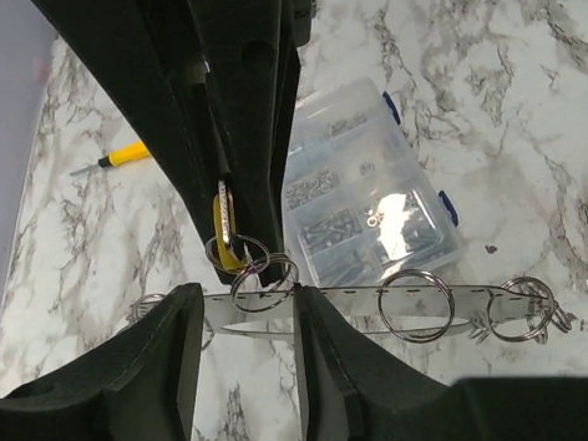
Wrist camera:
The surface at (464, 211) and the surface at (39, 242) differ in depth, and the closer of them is the surface at (464, 211).
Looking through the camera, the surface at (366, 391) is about 0.070m away.
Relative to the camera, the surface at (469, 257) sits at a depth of 0.428m.
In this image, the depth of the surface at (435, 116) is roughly 0.490m.
